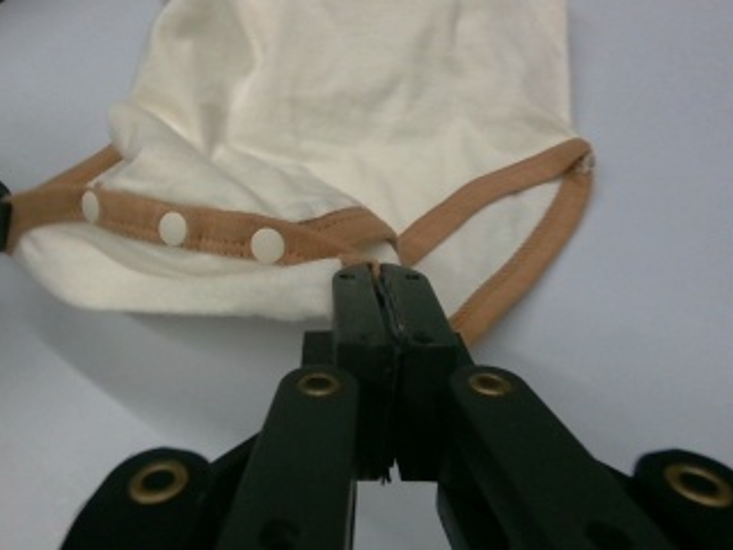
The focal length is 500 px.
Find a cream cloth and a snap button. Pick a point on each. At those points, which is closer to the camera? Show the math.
Cream cloth: pixel (342, 131), depth ≈ 20.6 cm
Snap button: pixel (269, 246), depth ≈ 12.4 cm
Depths: 12.4 < 20.6
Closer: snap button
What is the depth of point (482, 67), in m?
0.22
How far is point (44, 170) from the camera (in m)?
0.23
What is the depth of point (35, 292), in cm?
19.0
